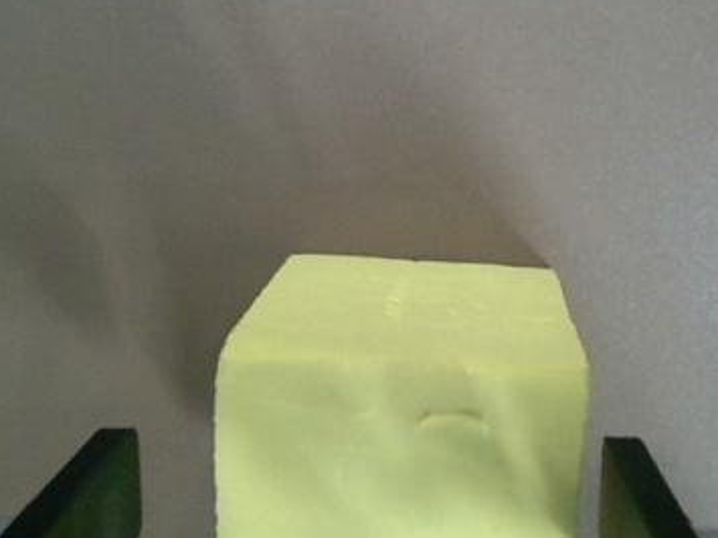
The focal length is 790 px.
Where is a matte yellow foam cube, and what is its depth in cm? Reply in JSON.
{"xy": [403, 401], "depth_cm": 13.0}
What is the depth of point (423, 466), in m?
0.131
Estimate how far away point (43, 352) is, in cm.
19.3
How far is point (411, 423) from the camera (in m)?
0.131
